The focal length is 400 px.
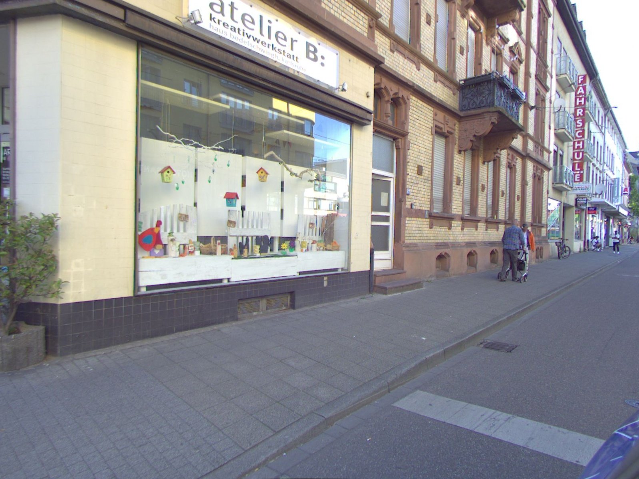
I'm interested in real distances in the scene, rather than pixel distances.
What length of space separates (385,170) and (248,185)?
3.74 meters

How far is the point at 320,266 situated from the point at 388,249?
9.57ft

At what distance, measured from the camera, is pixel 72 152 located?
3.87 m

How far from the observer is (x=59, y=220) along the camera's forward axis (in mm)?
3799

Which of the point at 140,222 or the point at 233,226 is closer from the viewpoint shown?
the point at 140,222

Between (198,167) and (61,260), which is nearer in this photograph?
(61,260)

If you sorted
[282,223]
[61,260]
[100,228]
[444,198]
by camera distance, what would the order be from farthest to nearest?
1. [444,198]
2. [282,223]
3. [100,228]
4. [61,260]

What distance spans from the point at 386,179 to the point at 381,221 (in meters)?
0.99

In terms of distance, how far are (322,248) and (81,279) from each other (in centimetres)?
416

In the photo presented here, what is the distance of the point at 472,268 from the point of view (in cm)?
1264

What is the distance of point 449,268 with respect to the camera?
37.1 feet

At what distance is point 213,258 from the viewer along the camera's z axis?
5.19m

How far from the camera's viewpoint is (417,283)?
8993mm

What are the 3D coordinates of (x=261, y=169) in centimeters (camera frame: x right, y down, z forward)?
(-91, -106, 615)

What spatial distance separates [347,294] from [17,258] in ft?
16.8

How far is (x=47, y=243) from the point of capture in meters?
3.76

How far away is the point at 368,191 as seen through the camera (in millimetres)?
7842

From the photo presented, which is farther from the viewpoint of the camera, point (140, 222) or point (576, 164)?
point (576, 164)

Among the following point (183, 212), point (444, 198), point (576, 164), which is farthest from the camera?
point (576, 164)

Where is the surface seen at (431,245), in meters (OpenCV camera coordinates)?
(2.89, 0.15, 10.38)

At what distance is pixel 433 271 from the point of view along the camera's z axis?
10.4m

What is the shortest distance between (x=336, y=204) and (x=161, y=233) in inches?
134

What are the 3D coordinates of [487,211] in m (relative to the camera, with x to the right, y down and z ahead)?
(5.79, -0.91, 13.80)
